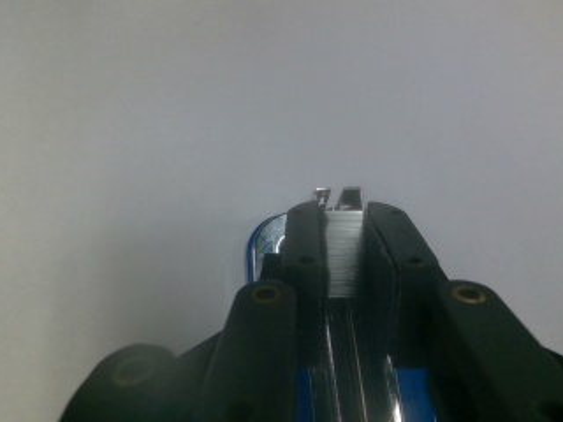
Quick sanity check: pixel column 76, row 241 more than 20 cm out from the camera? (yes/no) no
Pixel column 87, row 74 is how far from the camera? 18.1 cm
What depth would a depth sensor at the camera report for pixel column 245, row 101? 17.5 cm
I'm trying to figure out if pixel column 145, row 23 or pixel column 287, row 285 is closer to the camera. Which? pixel column 287, row 285
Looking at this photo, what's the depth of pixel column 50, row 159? 16.2 cm
